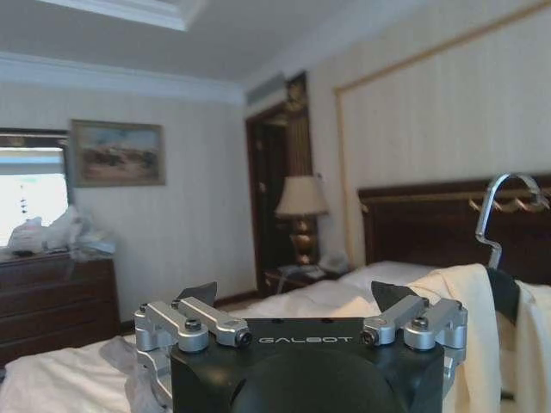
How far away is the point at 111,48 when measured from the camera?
272.1cm

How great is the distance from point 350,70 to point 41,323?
2.924m

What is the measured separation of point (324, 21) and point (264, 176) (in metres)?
1.752

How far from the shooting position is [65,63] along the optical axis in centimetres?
285.6

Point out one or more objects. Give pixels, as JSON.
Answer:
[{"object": "hook", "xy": [486, 210]}]

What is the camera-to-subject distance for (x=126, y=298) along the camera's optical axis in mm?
3160

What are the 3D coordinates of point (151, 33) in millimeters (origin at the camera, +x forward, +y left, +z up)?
(2529, 955, 1341)

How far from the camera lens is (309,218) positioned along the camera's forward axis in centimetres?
276.9

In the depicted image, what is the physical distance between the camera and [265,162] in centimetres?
387.5

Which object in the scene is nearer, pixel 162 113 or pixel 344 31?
pixel 344 31

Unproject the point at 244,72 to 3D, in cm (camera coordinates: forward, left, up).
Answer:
(349.1, 34.1, 143.1)

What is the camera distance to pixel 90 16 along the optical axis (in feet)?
7.362

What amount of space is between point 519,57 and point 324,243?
1797 millimetres

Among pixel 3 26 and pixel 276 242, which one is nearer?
pixel 3 26

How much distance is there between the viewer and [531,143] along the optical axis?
1.618m

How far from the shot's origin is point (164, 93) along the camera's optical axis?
3385mm

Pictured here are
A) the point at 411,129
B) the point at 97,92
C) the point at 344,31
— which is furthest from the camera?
the point at 97,92

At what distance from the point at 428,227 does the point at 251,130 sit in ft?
7.689
